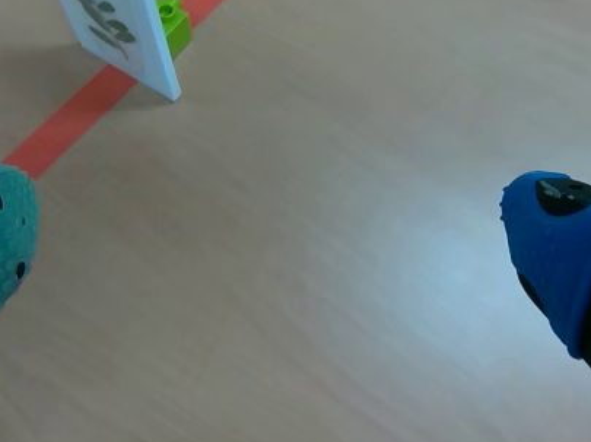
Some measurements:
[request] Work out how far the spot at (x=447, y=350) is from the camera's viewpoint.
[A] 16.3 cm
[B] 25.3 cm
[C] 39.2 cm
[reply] B
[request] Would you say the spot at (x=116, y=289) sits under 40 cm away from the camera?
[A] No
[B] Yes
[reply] B
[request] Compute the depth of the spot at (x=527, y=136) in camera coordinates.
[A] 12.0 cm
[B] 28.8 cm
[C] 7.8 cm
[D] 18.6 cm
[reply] B
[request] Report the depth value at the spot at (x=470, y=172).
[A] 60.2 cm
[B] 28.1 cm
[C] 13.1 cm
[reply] B
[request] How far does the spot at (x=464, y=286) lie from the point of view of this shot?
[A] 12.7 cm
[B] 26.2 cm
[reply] B
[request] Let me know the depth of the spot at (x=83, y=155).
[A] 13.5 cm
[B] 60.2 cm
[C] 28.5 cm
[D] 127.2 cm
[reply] C
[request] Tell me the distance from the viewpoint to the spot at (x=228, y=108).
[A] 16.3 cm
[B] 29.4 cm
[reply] B
